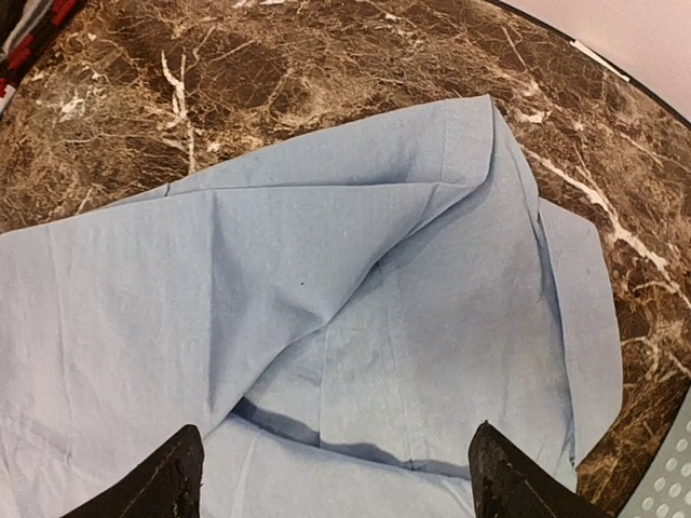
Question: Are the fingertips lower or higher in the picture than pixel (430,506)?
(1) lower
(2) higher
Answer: (2) higher

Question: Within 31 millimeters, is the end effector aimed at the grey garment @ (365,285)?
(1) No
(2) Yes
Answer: (2) Yes

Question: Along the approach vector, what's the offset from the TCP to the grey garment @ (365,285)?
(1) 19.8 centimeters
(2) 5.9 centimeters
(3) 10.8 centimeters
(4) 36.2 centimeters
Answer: (3) 10.8 centimeters

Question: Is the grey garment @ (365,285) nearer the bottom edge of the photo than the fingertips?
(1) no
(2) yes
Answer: (1) no

